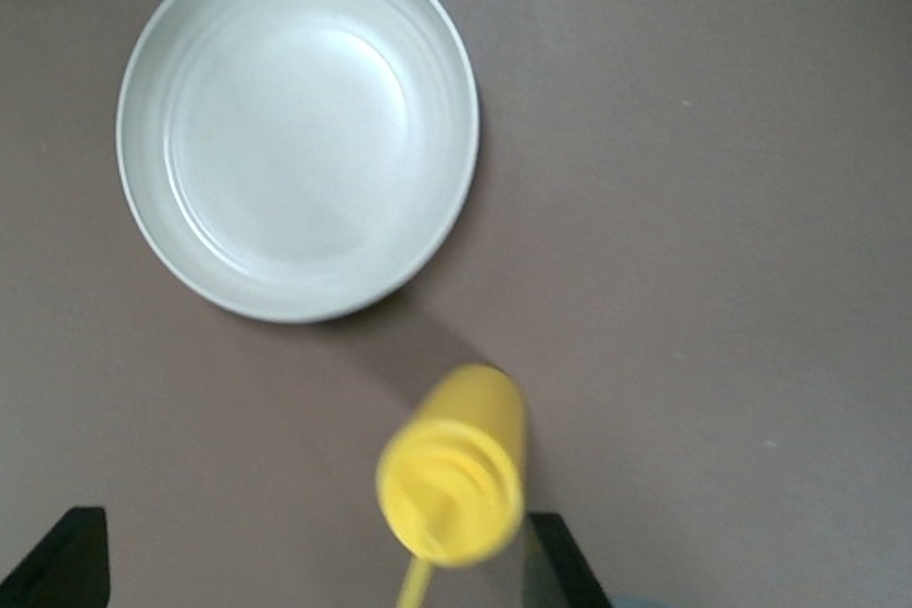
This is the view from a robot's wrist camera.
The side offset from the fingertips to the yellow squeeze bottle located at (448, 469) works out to 3.8 cm right.
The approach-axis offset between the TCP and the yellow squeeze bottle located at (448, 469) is 7.0 cm.
